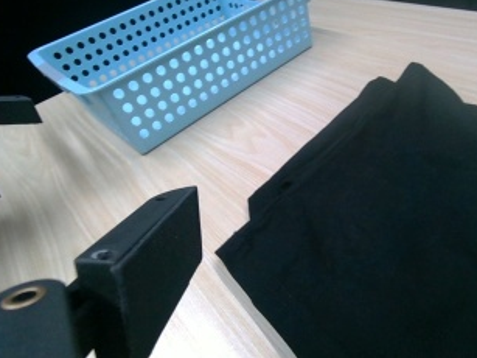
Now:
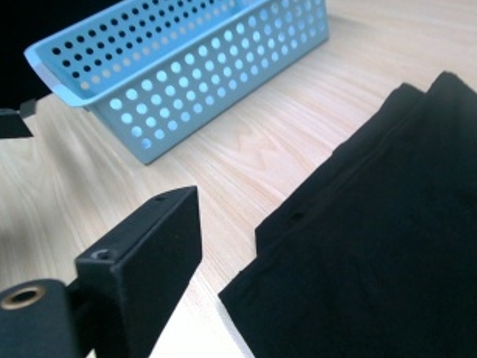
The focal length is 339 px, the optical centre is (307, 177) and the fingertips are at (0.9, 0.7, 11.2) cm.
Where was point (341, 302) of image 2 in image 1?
[326, 248]
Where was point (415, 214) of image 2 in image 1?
[389, 175]
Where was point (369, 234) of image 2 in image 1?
[349, 193]
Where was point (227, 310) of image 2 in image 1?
[224, 263]
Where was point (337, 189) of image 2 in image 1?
[321, 159]
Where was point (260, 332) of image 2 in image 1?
[254, 277]
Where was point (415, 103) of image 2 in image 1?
[387, 89]
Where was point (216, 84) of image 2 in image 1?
[210, 82]
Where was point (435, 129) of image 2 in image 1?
[406, 109]
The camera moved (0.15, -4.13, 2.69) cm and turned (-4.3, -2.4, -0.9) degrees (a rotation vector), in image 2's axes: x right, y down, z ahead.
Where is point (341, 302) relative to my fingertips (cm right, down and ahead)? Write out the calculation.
Same point in image 1: (326, 248)
Lens distortion: small
Corrected for the turn = (326, 248) rotated by (4.3, 2.4, 0.9) degrees = (339, 222)
Disparity in y = 222 − 302 = -80 px
Pixels from centre = 222 − 177 = 45 px
Depth = (focal length × move down − pixels from centre × move ahead) / disparity = (339 × (-4.13) − 45 × 2.69) / (-80) = (-1400.07 − 121.05) / (-80) = -1521.12 / (-80) = 19.0 cm
Right of the camera = (x − centre x) × depth / focal length = (341 − 307) × 19.0 / 339 = 1.9 cm
Down from the camera = (y − centre y) × depth / focal length = (302 − 177) × 19.0 / 339 = 7.0 cm
Offset = (right, down, depth) − fingertips = (1.9, 7.0, 19.0) − (0.9, 0.7, 11.2) = (1.0, 6.3, 7.8) cm
If I closed now, would that point be between the fingertips? no
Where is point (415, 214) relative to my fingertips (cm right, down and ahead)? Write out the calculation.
Same point in image 1: (389, 175)
Lens distortion: small
Corrected for the turn = (389, 175) rotated by (4.3, 2.4, 0.9) degrees = (405, 151)
Disparity in y = 151 − 214 = -63 px
Pixels from centre = 151 − 177 = -26 px
Depth = (focal length × move down − pixels from centre × move ahead) / disparity = (339 × (-4.13) − (-26) × 2.69) / (-63) = (-1400.07 − (-69.94)) / (-63) = -1330.13 / (-63) = 21.1 cm
Right of the camera = (x − centre x) × depth / focal length = (415 − 307) × 21.1 / 339 = 6.7 cm
Down from the camera = (y − centre y) × depth / focal length = (214 − 177) × 21.1 / 339 = 2.3 cm
Offset = (right, down, depth) − fingertips = (6.7, 2.3, 21.1) − (0.9, 0.7, 11.2) = (5.8, 1.6, 9.9) cm
If I closed now, would that point be between the fingertips? no
